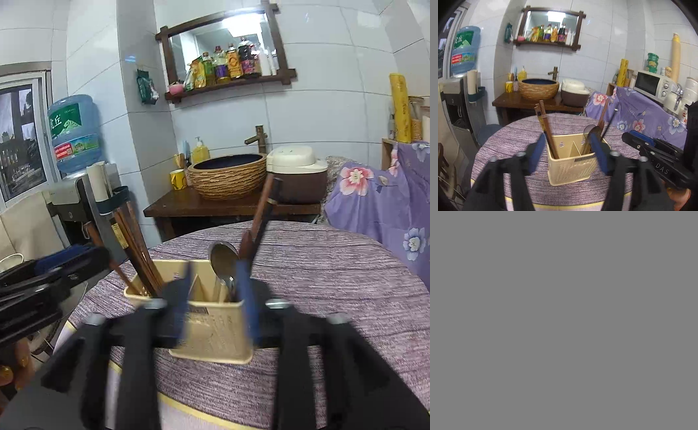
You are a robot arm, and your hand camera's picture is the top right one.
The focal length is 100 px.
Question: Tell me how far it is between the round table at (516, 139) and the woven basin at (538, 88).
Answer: 17.9 in

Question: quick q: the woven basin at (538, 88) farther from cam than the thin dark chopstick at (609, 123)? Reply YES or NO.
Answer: YES

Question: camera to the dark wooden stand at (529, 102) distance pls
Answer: 30.3 in

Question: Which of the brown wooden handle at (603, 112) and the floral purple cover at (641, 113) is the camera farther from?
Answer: The floral purple cover

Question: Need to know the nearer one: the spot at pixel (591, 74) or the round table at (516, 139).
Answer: The round table at (516, 139)

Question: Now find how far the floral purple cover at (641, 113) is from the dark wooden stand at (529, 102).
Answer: 38.1 in

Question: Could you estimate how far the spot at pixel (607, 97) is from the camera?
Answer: 32.9 in

